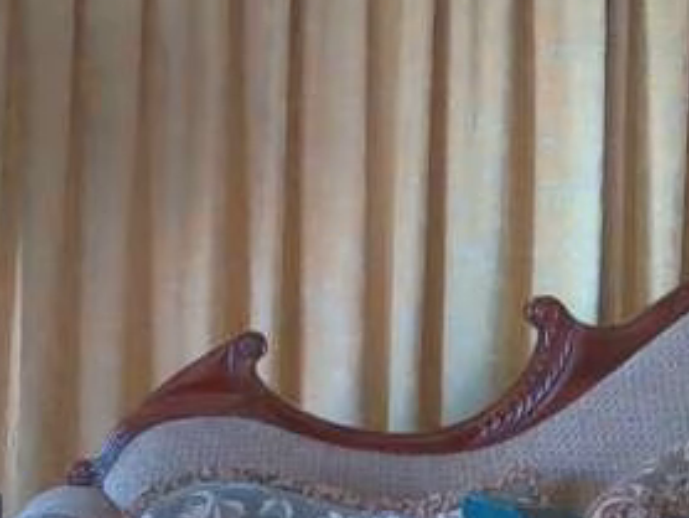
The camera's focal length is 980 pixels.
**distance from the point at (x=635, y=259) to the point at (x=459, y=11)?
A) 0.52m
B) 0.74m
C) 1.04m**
B)

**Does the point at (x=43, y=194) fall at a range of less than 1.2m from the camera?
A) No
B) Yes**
A)

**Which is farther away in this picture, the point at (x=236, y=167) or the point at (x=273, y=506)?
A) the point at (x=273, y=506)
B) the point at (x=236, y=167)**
B)

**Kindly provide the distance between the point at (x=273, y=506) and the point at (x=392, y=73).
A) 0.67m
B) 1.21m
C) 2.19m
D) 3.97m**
B)

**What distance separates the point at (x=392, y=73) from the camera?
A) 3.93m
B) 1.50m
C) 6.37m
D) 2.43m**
D)

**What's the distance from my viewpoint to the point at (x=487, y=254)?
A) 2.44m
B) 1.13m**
A)

